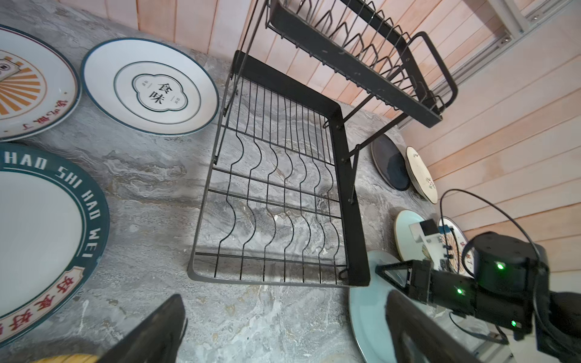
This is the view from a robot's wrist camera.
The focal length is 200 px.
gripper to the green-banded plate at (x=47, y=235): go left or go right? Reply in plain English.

Left, no doubt.

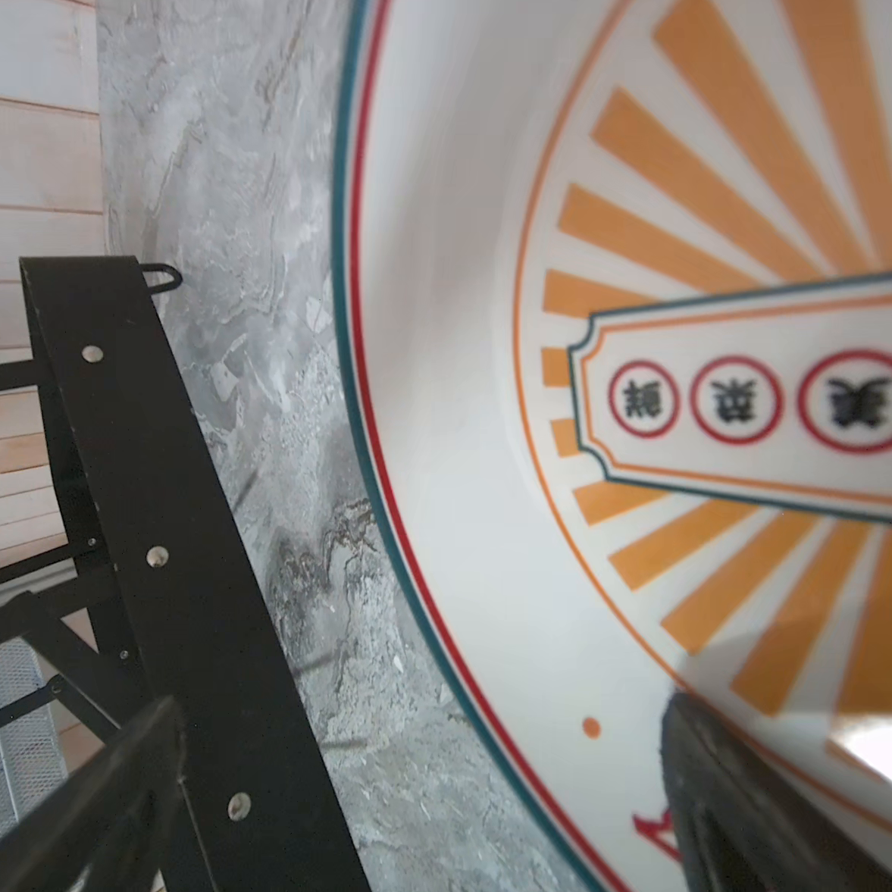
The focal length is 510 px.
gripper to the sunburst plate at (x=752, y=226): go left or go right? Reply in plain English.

Right, no doubt.

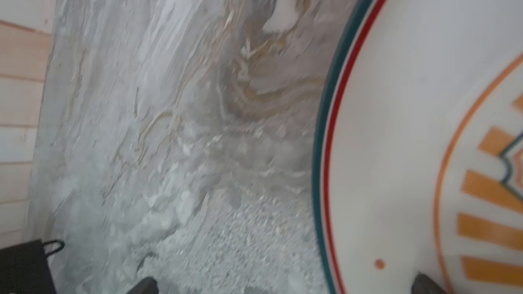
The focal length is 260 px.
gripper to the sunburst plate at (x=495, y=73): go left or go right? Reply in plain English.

Right, no doubt.

